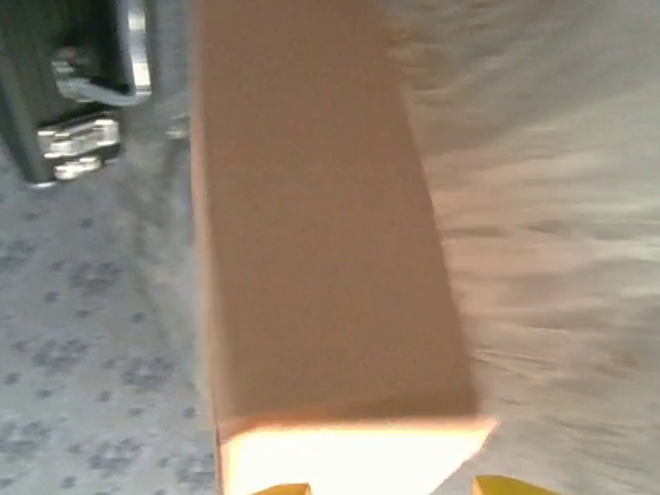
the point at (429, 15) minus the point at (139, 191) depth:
-32.5 cm
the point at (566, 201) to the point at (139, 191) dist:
38.4 cm
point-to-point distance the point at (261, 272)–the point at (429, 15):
7.3 cm
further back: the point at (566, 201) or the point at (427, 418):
The point at (566, 201)
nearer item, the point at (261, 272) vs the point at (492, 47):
The point at (261, 272)
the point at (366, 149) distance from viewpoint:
12.1 cm
